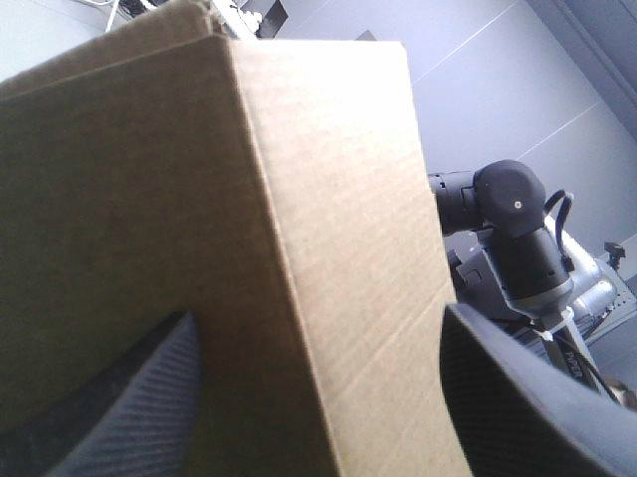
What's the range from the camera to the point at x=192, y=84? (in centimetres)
10.5 cm
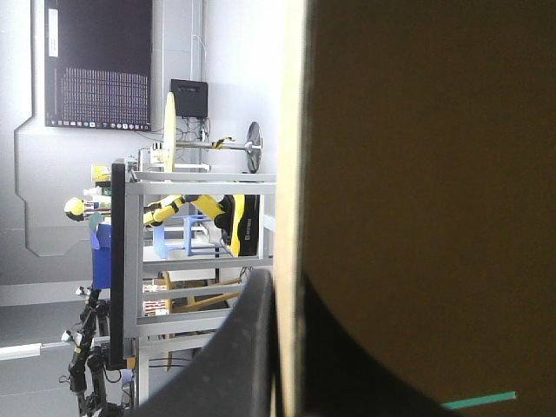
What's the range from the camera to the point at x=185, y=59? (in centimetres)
487.0 cm
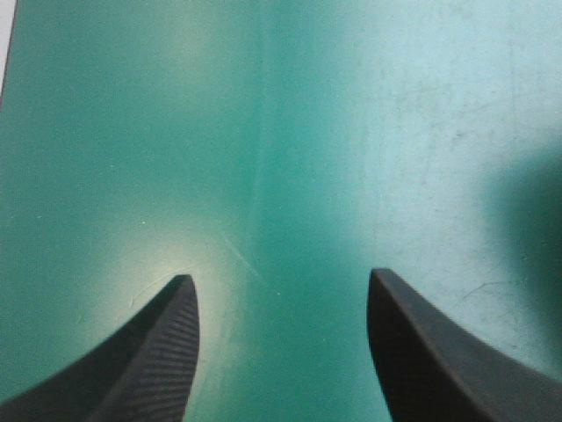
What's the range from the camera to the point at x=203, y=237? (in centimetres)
28.6 cm
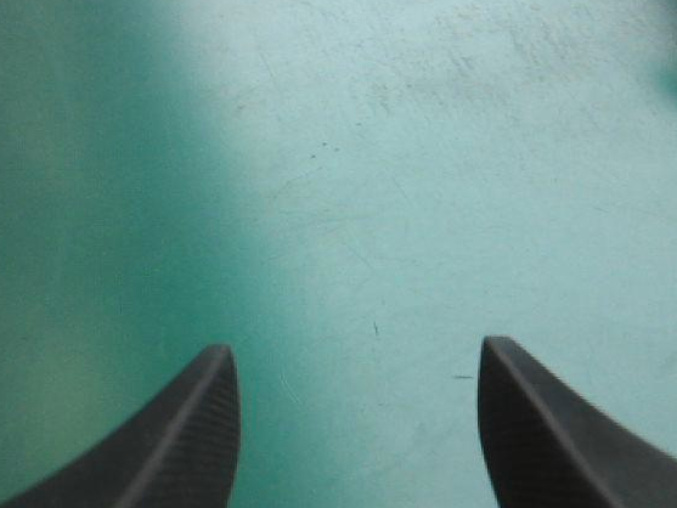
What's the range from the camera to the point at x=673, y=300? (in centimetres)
31.1 cm
